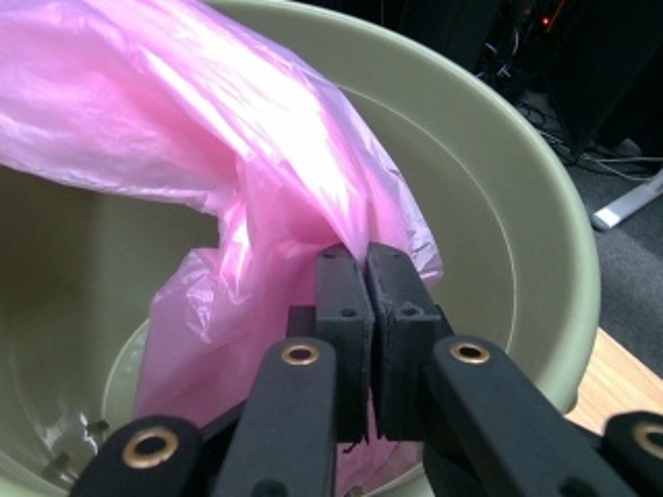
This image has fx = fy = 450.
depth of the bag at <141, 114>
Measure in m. 0.111 m
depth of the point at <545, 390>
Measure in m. 0.101 m
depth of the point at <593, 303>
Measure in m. 0.122 m
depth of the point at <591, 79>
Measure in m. 1.504 m
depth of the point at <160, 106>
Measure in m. 0.110 m
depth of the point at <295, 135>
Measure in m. 0.109 m
